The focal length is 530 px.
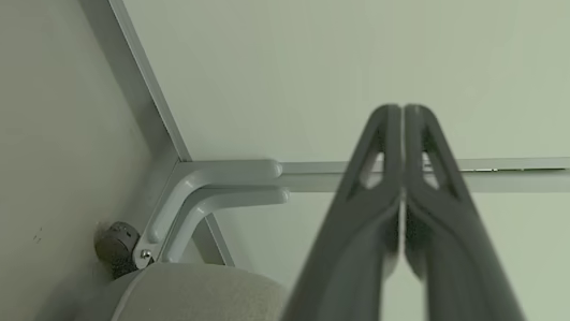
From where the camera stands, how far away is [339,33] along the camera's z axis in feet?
2.279

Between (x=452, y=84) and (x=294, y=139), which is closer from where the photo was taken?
(x=452, y=84)

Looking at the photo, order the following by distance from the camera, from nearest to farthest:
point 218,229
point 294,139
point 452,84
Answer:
point 452,84, point 294,139, point 218,229

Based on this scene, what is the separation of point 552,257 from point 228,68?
2.180 ft

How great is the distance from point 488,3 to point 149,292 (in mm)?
549

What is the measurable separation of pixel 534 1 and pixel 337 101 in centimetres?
31.1

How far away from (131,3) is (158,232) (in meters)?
0.340

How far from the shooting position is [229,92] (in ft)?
2.651

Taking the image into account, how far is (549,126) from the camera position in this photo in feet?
2.404

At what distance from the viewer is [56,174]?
0.736m

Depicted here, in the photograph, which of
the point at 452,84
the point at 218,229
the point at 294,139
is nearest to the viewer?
the point at 452,84

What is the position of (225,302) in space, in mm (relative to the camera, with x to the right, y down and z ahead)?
(-66, 166, 674)

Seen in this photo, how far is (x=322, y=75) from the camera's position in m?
0.752

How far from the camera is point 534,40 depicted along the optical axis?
63.8cm

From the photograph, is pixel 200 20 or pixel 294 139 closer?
pixel 200 20

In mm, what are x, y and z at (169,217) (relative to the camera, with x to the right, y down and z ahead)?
(-173, 86, 879)

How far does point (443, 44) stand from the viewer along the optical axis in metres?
0.673

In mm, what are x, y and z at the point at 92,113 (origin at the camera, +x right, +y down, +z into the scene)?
(-265, -69, 798)

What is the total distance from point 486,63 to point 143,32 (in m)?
0.475

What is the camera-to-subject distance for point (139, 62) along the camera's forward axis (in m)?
0.792

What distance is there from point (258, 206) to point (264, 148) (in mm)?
141

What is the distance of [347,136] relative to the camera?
0.828 metres
